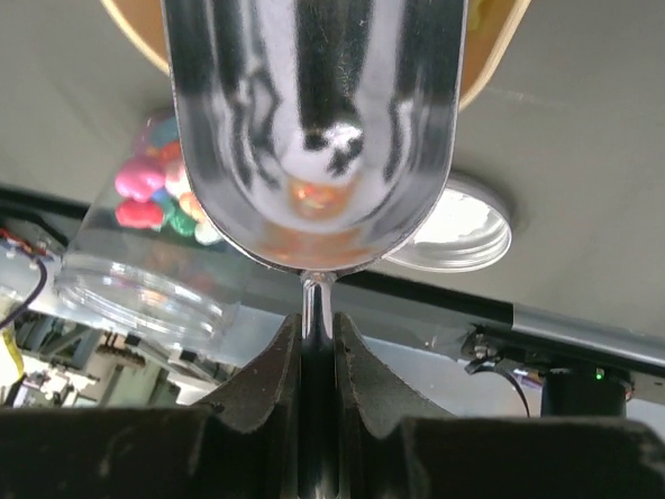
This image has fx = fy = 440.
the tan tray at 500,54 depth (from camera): 10.2 cm
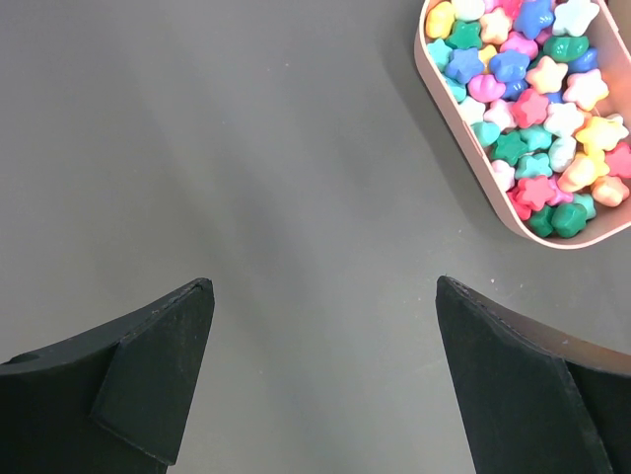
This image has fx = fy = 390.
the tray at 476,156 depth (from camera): 24.9 cm
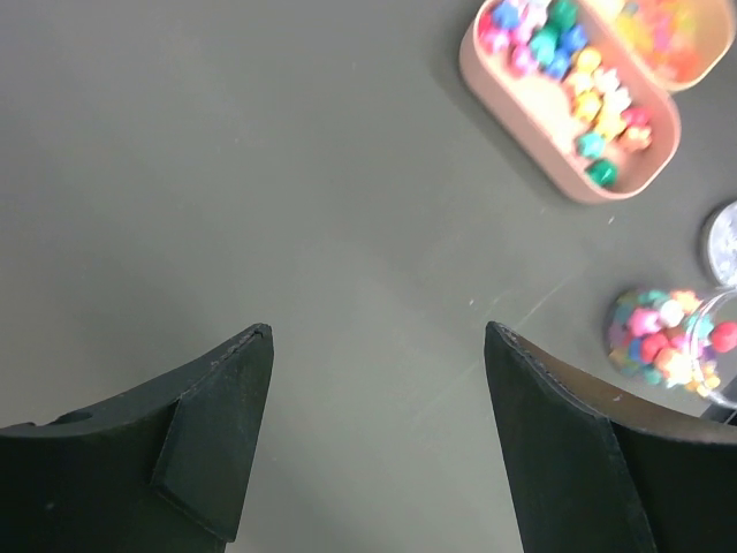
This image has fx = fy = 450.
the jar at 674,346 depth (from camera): 34.5 cm
